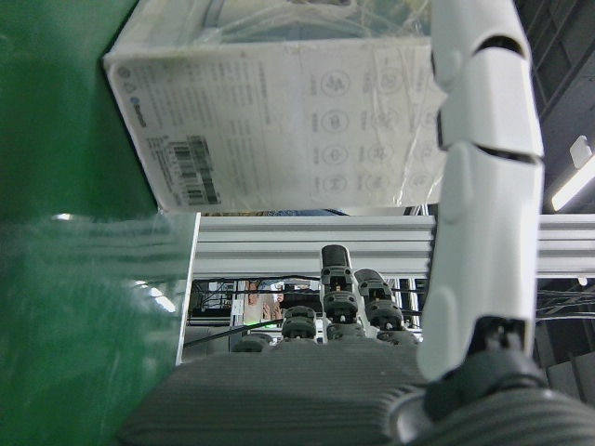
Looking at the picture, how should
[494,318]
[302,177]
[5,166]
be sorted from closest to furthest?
1. [494,318]
2. [5,166]
3. [302,177]

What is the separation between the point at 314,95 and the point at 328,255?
8.6 centimetres

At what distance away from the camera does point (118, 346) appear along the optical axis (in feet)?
0.511

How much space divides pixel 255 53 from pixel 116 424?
0.140m

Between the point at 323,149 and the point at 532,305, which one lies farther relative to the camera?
the point at 323,149

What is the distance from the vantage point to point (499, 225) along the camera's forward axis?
0.064 metres

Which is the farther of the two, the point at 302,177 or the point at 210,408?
the point at 302,177

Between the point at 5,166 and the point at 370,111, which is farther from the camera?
the point at 370,111

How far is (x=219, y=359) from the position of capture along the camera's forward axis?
89mm

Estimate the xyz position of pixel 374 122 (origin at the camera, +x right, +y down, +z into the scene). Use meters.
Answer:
(0.029, -0.040, 0.165)

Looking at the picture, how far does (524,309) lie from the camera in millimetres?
62

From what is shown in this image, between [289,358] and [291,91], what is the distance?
10.0cm

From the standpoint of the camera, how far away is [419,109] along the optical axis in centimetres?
15.8

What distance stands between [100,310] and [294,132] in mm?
94

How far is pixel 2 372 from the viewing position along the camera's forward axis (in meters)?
0.095

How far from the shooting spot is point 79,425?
0.426 feet

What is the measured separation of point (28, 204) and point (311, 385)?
77 millimetres

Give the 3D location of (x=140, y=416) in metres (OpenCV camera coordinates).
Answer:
(-0.028, 0.033, 0.075)

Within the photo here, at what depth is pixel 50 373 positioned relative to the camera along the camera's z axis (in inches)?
4.45

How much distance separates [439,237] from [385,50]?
0.093 meters

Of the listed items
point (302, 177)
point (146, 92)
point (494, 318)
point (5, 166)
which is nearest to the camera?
point (494, 318)

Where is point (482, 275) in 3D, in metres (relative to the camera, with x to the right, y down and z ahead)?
(0.027, 0.007, 0.063)

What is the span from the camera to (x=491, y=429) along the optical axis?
0.057 metres
